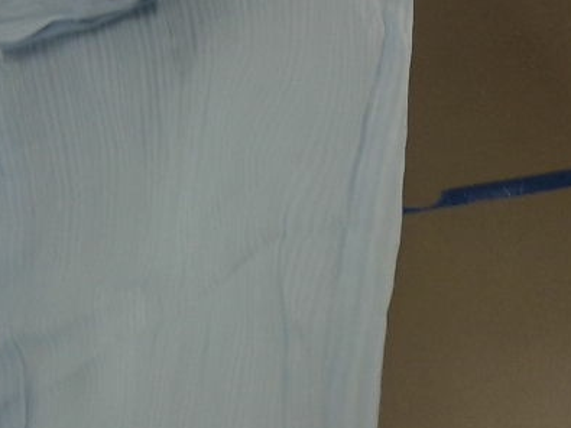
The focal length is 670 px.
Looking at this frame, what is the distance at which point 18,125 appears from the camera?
1.339 ft

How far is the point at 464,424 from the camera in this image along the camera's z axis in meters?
0.386

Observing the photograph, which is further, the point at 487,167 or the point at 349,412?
the point at 487,167

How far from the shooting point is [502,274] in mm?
377

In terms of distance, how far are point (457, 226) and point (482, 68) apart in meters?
0.091

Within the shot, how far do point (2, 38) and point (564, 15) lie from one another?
334mm

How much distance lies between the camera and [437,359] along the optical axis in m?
0.386

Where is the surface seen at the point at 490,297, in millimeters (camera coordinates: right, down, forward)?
(117, 47, 379)

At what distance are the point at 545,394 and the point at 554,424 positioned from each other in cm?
1.8

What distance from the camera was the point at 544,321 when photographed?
375 millimetres

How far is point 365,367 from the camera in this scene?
214 mm

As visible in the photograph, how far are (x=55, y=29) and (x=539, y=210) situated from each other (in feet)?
1.002

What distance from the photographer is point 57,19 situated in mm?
405

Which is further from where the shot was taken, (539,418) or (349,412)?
(539,418)

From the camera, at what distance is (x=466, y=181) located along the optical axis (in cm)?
37.7

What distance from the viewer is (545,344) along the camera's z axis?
0.376m

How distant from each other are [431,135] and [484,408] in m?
0.159

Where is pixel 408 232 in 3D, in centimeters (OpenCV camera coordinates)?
(7.1, 1.0, 38.4)

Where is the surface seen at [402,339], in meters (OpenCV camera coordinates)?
(0.068, 0.072, 0.389)

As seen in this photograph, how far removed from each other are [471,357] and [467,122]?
0.134m
